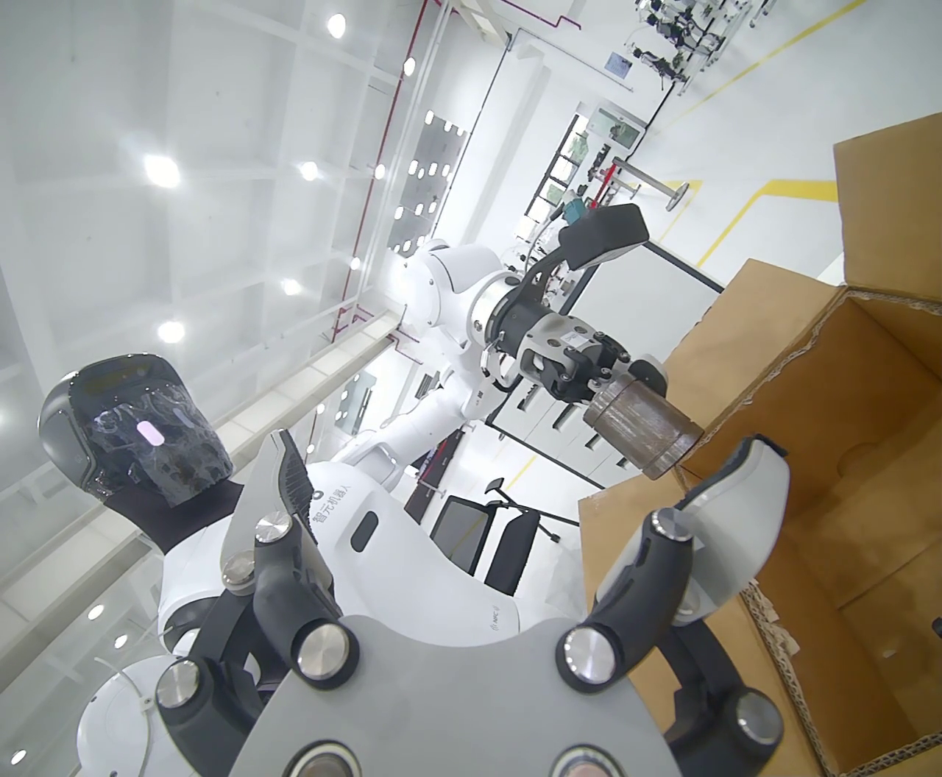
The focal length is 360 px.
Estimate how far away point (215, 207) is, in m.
3.436
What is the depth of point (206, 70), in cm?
274.8
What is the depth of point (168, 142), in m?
2.811
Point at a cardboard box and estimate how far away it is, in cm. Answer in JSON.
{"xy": [835, 373], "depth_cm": 33.8}
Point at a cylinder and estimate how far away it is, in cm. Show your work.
Pixel: (636, 419)
Edges: (618, 451), (663, 398)
Span in pixels = sqrt((663 - 618)^2 + (451 - 398)^2) = 70 px
Real span ≈ 5.0 cm
Depth = focal length * real span / span in pixels = 360 * 5.0 / 70 = 25.7 cm
